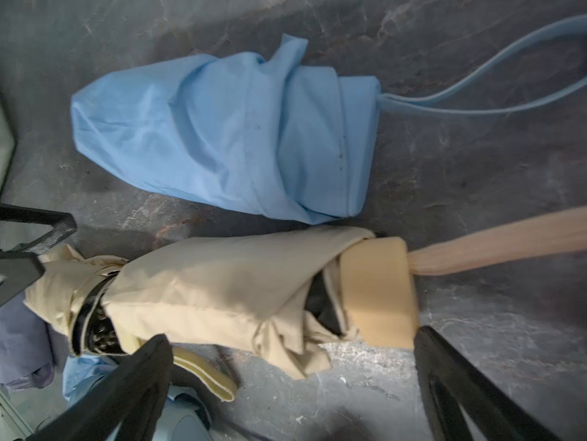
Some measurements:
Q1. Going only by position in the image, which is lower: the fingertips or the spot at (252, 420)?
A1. The spot at (252, 420).

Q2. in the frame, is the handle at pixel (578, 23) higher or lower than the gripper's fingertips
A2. Higher.

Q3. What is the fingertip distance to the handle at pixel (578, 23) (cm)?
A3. 15.3 centimeters.

